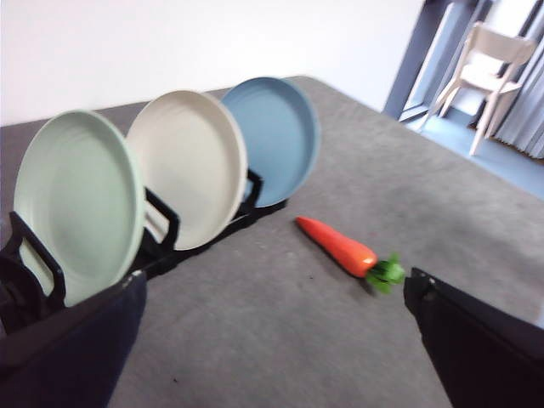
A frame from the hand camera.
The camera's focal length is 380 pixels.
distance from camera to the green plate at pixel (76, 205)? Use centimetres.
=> Roughly 42.6 centimetres.
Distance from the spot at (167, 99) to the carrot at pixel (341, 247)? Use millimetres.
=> approx 309 millimetres
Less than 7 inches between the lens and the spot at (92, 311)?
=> Yes.
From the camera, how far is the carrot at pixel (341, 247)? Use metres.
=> 0.549 metres, roughly.
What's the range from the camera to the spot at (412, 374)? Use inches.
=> 3.7 inches or so.
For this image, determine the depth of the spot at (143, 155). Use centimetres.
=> Estimated at 52.4 centimetres.
